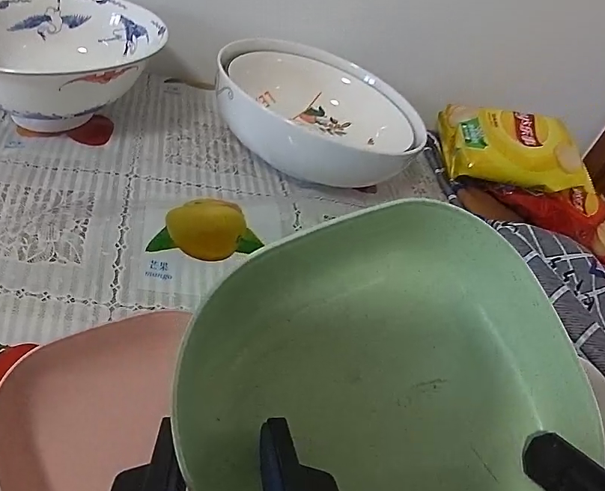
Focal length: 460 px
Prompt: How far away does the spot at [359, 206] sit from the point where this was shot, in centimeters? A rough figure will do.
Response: Looking through the camera, the spot at [359, 206] is about 40 centimetres away.

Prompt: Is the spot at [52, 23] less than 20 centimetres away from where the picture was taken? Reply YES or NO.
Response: NO

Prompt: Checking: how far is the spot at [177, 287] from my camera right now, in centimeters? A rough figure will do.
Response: The range from the camera to the spot at [177, 287] is 27 centimetres.

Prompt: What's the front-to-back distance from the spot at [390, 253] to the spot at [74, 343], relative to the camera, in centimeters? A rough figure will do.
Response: The range offset of the spot at [74, 343] beyond the spot at [390, 253] is 3 centimetres.

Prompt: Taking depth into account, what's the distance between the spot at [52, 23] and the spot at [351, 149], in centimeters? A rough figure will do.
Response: A straight line from the spot at [52, 23] to the spot at [351, 149] would be 30 centimetres long.

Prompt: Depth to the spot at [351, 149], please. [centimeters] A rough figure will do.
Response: The spot at [351, 149] is at a depth of 33 centimetres.

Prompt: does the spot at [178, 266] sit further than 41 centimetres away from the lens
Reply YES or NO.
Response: NO

